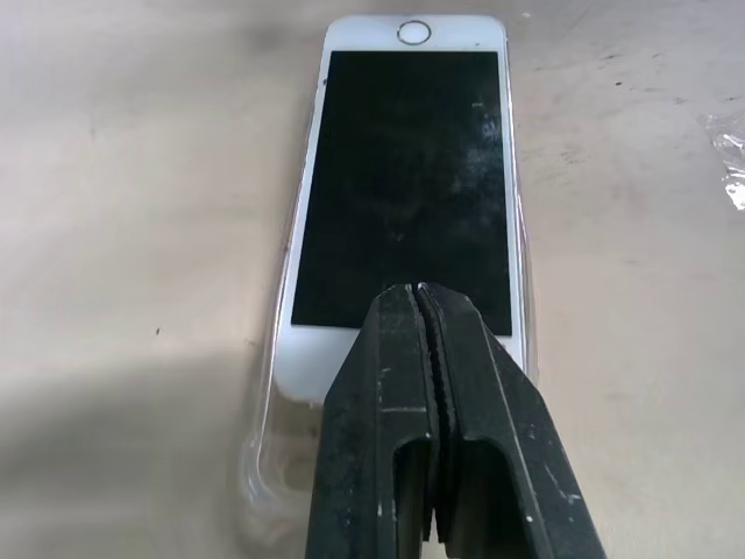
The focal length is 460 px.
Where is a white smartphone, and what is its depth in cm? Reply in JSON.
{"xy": [408, 200], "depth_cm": 12.0}
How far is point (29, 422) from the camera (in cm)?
10.6
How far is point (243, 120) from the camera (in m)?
0.149
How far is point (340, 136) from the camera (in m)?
0.131
